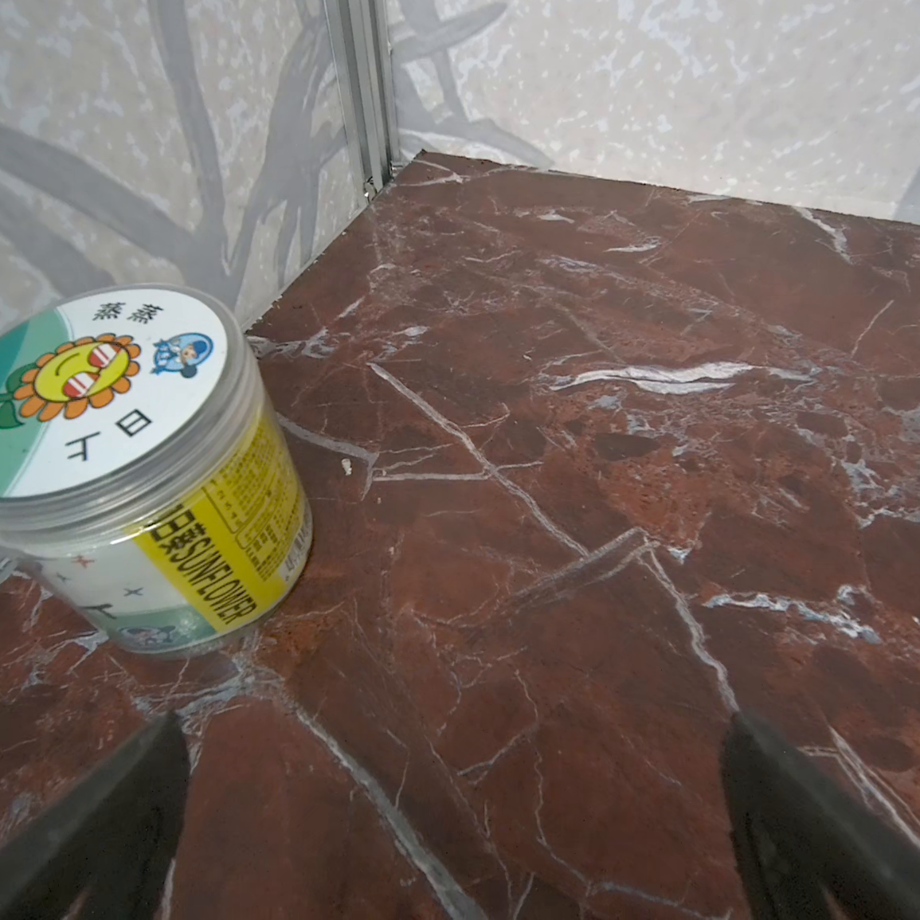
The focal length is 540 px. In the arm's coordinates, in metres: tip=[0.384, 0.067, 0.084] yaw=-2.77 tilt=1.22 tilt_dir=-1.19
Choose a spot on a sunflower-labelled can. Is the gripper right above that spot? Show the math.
Sunflower-labelled can: pixel (107, 475)
Going straight down, the gripper lands at: (461, 829)
Offset right in the image ≈ -0.081 m
Offset up in the image ≈ 0.052 m
Image right, in the arm's axes = (cos(yaw), sin(yaw)) = (cos(-2.77), sin(-2.77)) = (-0.932, -0.363)
Image up, in the arm's axes = (-sin(yaw), cos(yaw)) = (0.363, -0.932)
Move = offset right × image right + offset up × image up = -0.081 × (-0.932, -0.363) + 0.052 × (0.363, -0.932) = (0.094, -0.019) m
Target = tip + move = (0.384, 0.067) + (0.094, -0.019) = (0.478, 0.048) m
Distance to move = √(0.094² + (-0.019)²) = 0.096 m
Lined up (within 0.02 m)? 0.096 ≥ 0.02, so no
